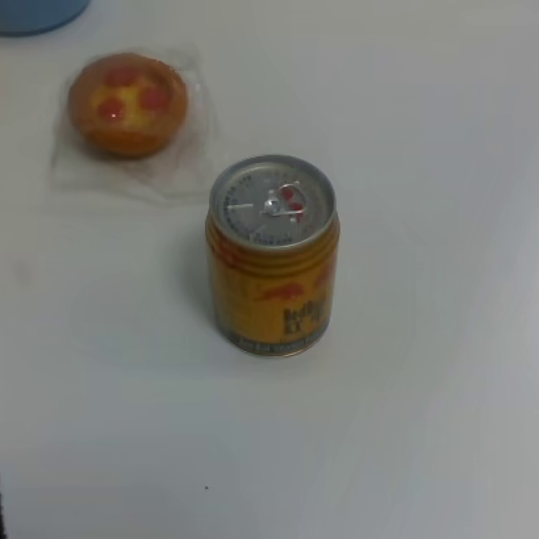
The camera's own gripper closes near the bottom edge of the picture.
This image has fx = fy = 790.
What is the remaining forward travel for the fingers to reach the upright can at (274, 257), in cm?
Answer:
24
